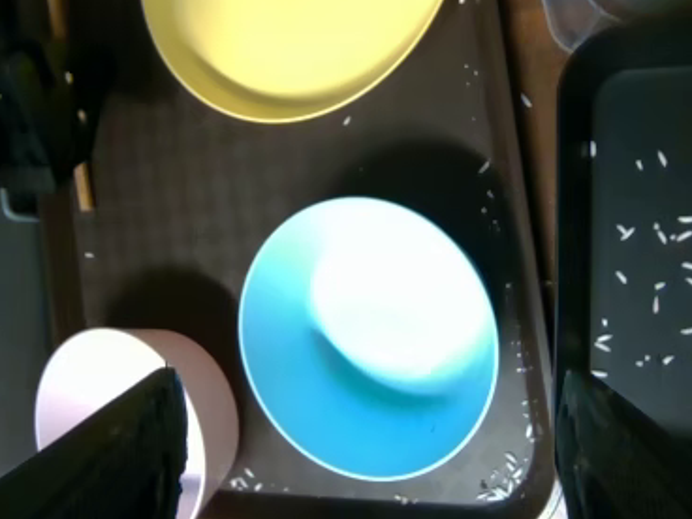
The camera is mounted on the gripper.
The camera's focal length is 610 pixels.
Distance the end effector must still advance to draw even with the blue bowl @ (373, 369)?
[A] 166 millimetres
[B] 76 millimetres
[A] 166 millimetres

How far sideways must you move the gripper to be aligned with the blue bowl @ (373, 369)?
right by 3 millimetres

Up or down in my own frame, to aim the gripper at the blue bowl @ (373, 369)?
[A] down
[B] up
[A] down

